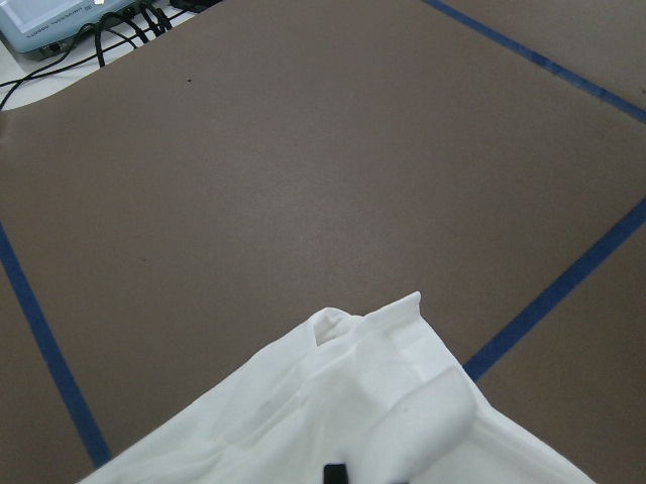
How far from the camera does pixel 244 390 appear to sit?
0.245 meters

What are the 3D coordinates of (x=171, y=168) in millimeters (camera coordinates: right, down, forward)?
(-114, -54, 349)

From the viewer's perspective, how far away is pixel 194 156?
353 millimetres

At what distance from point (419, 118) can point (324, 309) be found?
0.541ft

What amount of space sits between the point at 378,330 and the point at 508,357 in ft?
0.228

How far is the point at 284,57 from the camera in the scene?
1.318 ft

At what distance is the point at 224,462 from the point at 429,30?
36.1 cm

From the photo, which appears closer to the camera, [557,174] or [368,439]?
[368,439]

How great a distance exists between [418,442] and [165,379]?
5.63 inches

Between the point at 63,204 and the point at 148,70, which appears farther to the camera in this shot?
the point at 148,70

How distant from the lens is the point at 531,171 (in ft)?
1.008

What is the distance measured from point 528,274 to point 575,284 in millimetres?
25

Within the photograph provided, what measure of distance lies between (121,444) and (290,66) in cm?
30.6

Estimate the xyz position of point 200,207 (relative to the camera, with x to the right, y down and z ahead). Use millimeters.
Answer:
(-87, -23, 326)

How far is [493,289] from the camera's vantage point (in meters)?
0.267

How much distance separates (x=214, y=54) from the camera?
1.366 feet

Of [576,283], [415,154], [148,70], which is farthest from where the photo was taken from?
[148,70]

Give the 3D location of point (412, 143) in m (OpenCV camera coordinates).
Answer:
(0.063, -0.069, 0.333)

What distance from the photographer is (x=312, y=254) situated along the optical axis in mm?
294

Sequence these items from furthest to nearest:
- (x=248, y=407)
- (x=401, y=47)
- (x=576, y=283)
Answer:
(x=401, y=47) > (x=576, y=283) > (x=248, y=407)

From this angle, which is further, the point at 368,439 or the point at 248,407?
the point at 248,407

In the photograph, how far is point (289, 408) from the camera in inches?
9.22

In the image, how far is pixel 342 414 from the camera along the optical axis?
22.6 centimetres
